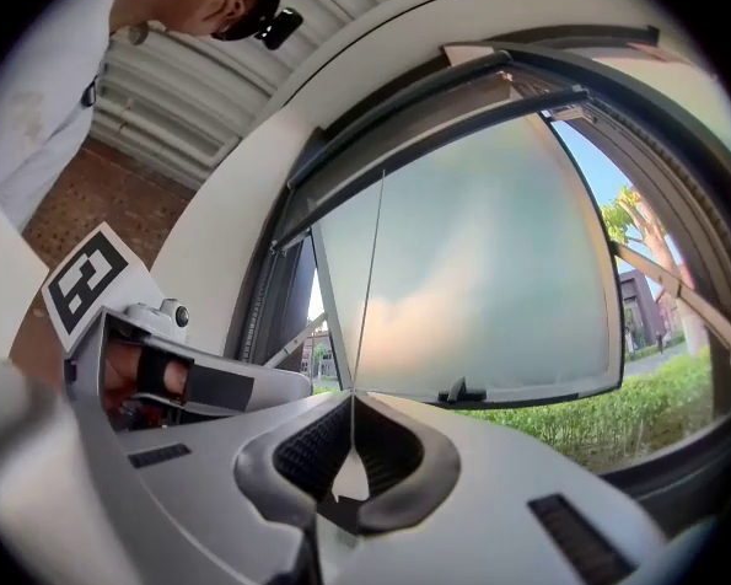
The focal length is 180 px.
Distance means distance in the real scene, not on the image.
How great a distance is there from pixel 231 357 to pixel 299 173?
25.90 inches

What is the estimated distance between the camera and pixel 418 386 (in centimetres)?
48.0

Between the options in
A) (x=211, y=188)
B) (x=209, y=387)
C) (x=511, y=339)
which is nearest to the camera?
(x=209, y=387)

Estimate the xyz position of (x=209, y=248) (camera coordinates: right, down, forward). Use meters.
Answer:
(-0.434, -0.126, 0.417)

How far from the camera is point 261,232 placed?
0.568 metres

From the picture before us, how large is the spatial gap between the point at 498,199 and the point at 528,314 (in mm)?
280

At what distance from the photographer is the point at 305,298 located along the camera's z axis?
2.025 feet

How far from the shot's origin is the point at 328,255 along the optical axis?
684mm

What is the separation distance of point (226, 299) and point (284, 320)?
0.177 meters

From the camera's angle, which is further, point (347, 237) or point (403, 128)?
point (347, 237)

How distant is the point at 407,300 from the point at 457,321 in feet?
0.484

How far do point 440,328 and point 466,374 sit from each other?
0.437 ft

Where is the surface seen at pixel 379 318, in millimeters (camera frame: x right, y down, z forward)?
(42, 82, 568)

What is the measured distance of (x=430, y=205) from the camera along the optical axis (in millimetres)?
480

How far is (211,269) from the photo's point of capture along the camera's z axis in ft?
1.363

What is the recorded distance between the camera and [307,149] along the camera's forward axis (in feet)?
2.740

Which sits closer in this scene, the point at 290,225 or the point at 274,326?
the point at 274,326

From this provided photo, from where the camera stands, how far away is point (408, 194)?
1.684 ft

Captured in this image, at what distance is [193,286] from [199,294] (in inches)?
0.98

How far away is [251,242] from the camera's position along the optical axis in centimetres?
53.3

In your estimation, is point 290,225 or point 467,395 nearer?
point 467,395

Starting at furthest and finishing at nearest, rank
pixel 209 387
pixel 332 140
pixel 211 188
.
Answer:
1. pixel 332 140
2. pixel 211 188
3. pixel 209 387

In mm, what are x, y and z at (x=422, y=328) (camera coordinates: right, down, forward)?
(155, 99, 492)
